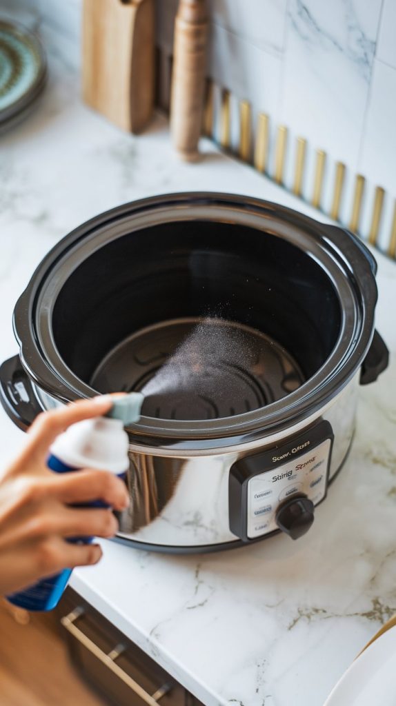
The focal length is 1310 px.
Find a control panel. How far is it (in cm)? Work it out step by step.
Pixel: (281, 485)
Endpoints: (234, 533), (332, 431)
Size in pixels = sqrt((332 - 234)^2 + (533 - 431)^2) = 141 px
Real size ≈ 12.7 cm
Depth = focal length * real size / size in pixels = 1310 * 12.7 / 141 = 118.0 cm
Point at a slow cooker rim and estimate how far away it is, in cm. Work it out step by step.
Pixel: (223, 423)
Endpoints: (14, 327), (375, 299)
Size in pixels = sqrt((375 - 14)^2 + (327 - 299)^2) = 362 px
Real size ≈ 33.6 cm
Depth = focal length * real size / size in pixels = 1310 * 33.6 / 362 = 121.6 cm
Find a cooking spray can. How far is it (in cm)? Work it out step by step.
Pixel: (77, 456)
Endpoints: (32, 609), (121, 397)
Size in pixels = sqrt((121 - 32)^2 + (609 - 397)^2) = 230 px
Real size ≈ 16.7 cm
Depth = focal length * real size / size in pixels = 1310 * 16.7 / 230 = 95.1 cm
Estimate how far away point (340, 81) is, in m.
1.464
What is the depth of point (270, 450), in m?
1.135
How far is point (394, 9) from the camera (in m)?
1.345
